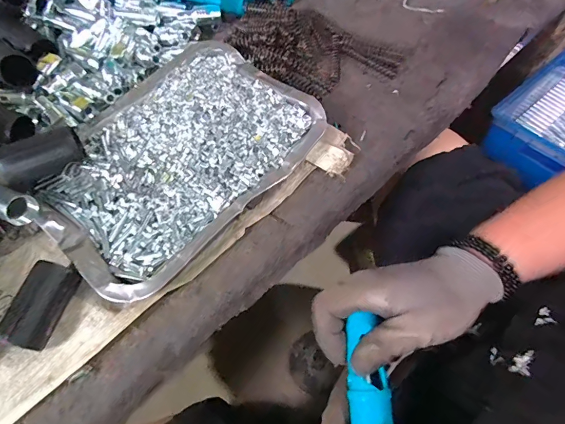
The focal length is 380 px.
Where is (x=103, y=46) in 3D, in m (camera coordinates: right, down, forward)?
(-0.204, -0.188, 0.433)

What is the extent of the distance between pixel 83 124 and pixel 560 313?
42.9 centimetres

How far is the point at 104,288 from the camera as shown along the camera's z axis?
0.286 meters

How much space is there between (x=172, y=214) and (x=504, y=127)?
0.598 m

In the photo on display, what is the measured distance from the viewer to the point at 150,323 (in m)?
0.295

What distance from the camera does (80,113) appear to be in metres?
0.374

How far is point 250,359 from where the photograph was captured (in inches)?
31.44

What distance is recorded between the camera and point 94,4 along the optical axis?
0.455 meters

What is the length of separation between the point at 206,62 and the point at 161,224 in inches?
7.44

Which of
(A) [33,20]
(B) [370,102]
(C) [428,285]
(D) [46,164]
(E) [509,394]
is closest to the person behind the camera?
(E) [509,394]

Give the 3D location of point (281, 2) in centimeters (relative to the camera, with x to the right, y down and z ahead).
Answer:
(-0.1, -25.0, 45.1)

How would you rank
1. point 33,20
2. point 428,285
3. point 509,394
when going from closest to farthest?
point 509,394 < point 428,285 < point 33,20

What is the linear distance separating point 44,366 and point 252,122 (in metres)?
0.260

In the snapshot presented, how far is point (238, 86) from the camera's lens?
15.02 inches

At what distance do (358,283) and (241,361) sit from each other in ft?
1.948

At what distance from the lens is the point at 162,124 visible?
0.363 m

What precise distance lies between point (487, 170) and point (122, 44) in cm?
45.7

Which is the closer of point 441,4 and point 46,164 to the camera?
point 46,164

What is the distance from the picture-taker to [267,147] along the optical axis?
34.9 centimetres

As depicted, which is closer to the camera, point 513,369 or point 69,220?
point 513,369

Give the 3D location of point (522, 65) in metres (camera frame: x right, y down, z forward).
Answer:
(0.449, -0.274, 0.694)

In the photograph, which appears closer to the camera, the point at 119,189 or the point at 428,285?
the point at 428,285

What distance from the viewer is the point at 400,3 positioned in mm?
496
